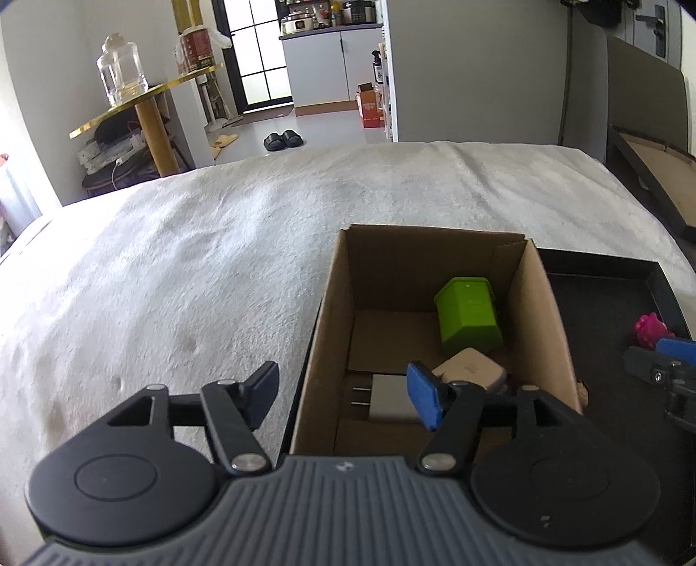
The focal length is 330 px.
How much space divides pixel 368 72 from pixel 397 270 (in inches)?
96.79

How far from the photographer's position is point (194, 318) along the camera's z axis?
319 mm

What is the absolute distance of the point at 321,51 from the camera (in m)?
1.97

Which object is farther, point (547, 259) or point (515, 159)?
point (515, 159)

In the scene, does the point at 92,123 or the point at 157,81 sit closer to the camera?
the point at 92,123

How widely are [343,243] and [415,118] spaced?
1366 millimetres

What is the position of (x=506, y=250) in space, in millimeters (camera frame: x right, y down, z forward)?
(123, -29, 220)

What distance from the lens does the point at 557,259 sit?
283 mm

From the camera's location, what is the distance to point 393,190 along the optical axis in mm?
477

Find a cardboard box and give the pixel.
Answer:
[335, 305]

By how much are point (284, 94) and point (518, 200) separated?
9.503 feet

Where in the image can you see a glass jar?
(122,72)

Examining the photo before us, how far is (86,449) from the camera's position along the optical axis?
49 mm

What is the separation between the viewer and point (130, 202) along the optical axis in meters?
0.62

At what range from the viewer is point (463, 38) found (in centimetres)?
100.2

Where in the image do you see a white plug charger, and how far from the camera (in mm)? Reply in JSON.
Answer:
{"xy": [387, 399], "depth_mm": 213}

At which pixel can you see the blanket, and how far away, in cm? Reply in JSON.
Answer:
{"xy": [196, 244], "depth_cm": 43.8}

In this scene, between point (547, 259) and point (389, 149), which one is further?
point (389, 149)

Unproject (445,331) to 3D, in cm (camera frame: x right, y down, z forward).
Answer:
(7.6, 3.1, 23.1)

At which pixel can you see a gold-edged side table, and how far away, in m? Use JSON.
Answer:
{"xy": [144, 105], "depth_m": 0.724}

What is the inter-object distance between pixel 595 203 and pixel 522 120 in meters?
1.19

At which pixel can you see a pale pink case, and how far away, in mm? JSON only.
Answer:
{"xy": [472, 370], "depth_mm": 190}

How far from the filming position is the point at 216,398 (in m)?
0.09
